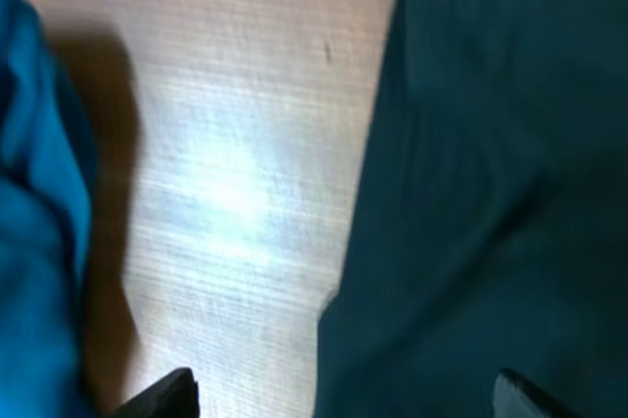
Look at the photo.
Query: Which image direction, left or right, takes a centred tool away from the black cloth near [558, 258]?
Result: left
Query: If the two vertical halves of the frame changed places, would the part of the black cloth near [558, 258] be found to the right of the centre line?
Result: no
